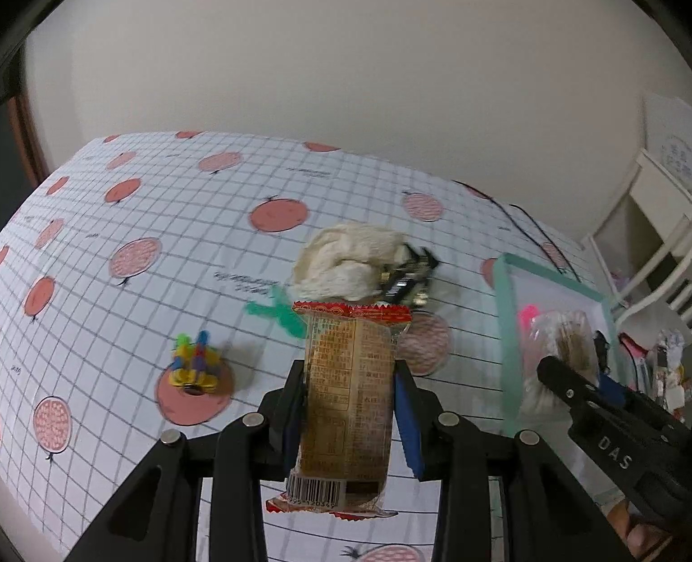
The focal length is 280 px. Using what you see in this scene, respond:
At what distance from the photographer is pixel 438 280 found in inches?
11.81

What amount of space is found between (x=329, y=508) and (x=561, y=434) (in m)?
0.279

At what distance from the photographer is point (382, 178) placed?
41.3 cm

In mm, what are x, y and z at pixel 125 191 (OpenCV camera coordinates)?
(-354, -152, 323)

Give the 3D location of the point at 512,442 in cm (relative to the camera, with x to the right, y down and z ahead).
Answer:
(5.0, 4.7, 6.1)

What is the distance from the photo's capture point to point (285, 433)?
2.73 inches

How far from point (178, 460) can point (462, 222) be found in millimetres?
416

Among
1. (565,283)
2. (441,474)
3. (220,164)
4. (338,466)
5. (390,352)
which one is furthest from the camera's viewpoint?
(220,164)

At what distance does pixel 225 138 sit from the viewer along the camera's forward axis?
44.3 cm

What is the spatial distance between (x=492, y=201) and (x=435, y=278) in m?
0.261

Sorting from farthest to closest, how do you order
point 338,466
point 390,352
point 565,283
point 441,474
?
point 565,283 → point 390,352 → point 338,466 → point 441,474

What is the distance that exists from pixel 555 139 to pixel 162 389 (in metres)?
0.705

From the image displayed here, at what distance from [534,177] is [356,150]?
37.3cm

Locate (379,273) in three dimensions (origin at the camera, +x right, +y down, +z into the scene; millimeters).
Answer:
(29, -7, 242)

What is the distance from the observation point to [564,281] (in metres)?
0.310

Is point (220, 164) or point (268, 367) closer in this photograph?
point (268, 367)

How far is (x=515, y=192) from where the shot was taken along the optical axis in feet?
1.611

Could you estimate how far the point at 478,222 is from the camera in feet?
1.277

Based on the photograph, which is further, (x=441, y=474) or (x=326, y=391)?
(x=326, y=391)

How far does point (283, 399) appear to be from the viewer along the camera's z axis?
83 mm

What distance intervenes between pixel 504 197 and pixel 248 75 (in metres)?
0.577

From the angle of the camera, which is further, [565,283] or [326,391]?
[565,283]

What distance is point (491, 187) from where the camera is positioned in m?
0.497
